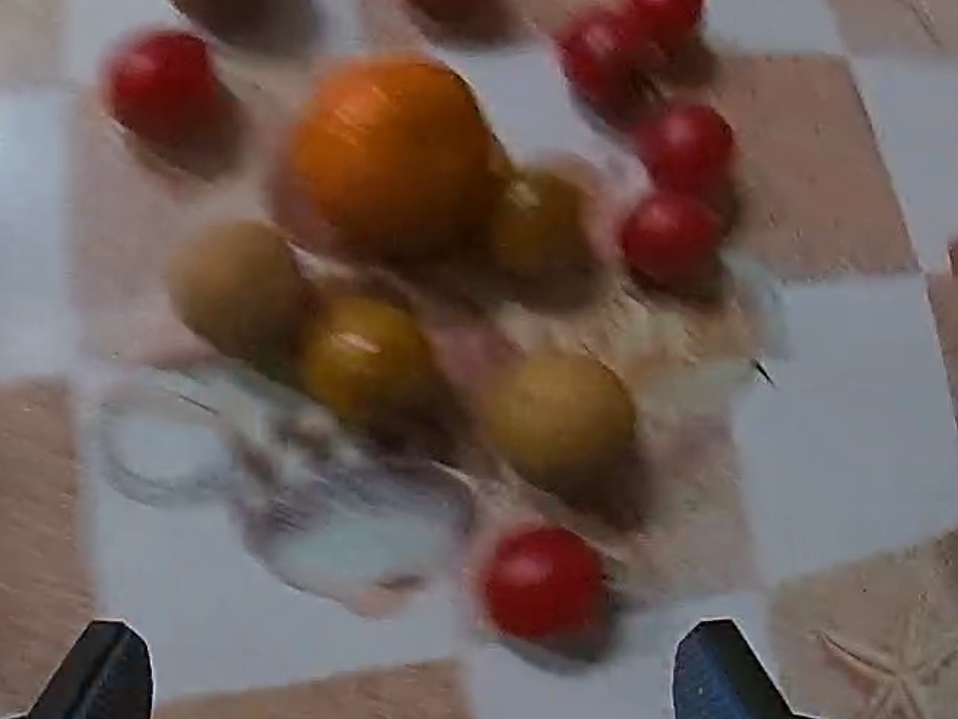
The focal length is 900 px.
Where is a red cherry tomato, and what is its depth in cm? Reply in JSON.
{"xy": [546, 576], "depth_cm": 15.3}
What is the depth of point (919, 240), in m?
0.20
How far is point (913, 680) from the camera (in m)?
0.18
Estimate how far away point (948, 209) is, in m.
0.21
